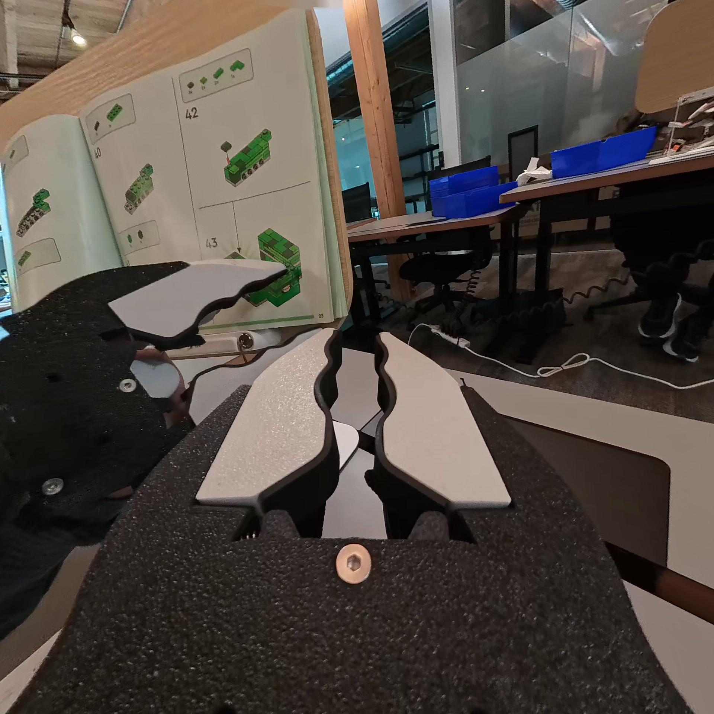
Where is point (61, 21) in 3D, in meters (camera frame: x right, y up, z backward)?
(-3.334, 3.778, -3.376)

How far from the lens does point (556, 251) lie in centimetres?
313.5

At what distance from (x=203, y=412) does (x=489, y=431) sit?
0.127 m

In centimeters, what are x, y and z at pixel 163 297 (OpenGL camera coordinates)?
(-9.3, 2.9, -14.4)

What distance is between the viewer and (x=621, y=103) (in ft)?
7.641

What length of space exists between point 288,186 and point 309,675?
0.722 ft

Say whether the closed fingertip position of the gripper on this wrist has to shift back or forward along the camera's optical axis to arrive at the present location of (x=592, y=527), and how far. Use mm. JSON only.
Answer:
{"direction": "back", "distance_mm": 84}

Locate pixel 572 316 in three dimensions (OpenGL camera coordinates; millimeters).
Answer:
(1363, 255, -1891)

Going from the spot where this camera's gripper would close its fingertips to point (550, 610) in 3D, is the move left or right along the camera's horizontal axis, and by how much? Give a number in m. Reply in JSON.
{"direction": "right", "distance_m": 0.029}

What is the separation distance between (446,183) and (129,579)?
1.793 meters

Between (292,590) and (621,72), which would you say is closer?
(292,590)

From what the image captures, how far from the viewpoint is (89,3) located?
10.733 feet

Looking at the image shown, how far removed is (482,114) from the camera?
9.590ft

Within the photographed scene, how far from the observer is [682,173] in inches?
36.95

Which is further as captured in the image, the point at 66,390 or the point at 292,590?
the point at 66,390

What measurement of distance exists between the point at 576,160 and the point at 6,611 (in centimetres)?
173.4

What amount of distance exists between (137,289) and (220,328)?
0.085m

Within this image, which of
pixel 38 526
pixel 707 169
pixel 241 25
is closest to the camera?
pixel 38 526

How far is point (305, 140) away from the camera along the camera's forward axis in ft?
0.605

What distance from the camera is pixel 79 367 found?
0.397ft

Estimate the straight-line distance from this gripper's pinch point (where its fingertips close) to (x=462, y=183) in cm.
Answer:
171.3

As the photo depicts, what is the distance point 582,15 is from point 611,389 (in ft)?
9.662

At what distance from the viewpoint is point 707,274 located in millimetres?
1840

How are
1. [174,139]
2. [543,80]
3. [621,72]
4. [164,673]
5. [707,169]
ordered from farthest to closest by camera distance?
[543,80]
[621,72]
[707,169]
[174,139]
[164,673]

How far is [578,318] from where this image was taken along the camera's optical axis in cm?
186.3

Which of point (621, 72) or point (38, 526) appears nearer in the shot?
point (38, 526)

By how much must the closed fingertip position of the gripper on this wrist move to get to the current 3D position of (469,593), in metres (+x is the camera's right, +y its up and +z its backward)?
(0.017, -0.046, 0.097)
